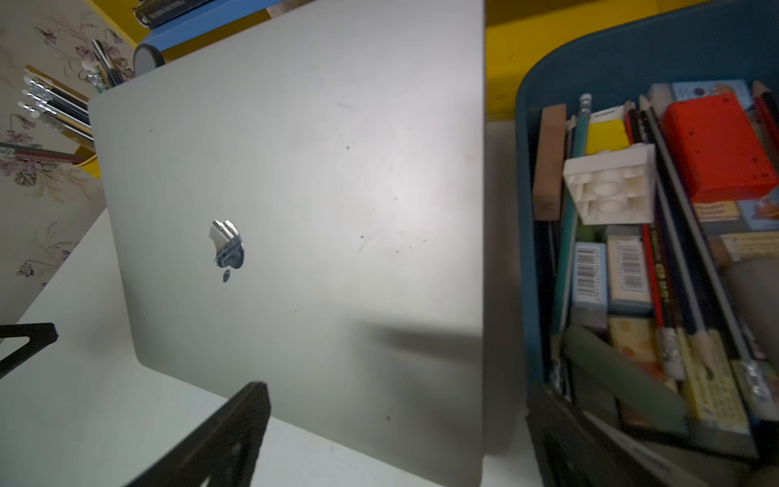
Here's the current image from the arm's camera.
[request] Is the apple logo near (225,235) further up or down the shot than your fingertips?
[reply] Up.
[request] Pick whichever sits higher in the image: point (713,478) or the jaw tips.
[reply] The jaw tips.
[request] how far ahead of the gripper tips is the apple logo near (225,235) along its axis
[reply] 8.6 centimeters.
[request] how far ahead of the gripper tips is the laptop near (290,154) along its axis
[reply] 7.7 centimeters.
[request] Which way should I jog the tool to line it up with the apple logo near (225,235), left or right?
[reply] Left.
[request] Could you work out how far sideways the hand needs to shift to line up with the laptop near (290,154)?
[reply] Left 5.1 centimeters.
